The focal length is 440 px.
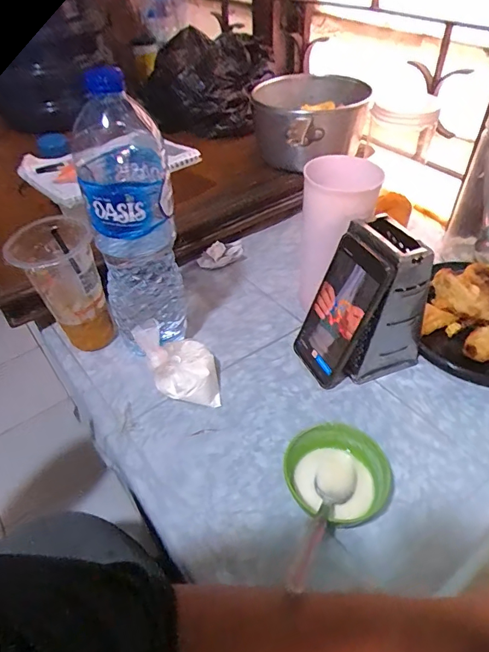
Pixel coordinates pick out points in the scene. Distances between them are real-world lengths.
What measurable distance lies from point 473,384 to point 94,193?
462mm

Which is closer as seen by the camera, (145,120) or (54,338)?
(145,120)

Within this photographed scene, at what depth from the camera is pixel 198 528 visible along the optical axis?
0.41m

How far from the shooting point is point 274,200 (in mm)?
735

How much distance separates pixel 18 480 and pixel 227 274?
42.82 inches

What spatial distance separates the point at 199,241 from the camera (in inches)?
27.08

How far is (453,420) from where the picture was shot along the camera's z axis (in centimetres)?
48.2

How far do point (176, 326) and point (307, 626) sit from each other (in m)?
0.37

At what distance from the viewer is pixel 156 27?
1063mm

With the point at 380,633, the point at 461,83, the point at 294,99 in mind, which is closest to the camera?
the point at 380,633

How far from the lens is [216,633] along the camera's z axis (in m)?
0.30

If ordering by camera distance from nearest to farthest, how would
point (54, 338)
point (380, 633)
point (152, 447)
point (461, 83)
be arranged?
point (380, 633), point (152, 447), point (54, 338), point (461, 83)

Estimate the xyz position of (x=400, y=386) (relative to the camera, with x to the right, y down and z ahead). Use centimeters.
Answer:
(18.3, 7.1, 51.7)

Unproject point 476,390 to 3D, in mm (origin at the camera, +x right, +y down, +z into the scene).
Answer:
(269, 75, 510)

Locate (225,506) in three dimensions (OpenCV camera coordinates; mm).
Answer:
(-18, 172, 418)

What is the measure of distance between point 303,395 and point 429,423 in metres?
0.14

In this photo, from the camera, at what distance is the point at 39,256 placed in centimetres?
47.1

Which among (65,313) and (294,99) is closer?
(65,313)

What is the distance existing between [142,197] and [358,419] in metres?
0.32

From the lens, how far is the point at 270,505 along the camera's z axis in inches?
16.50

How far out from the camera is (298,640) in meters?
0.27

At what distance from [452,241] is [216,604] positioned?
0.62m

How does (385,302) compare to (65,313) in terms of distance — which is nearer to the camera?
(385,302)
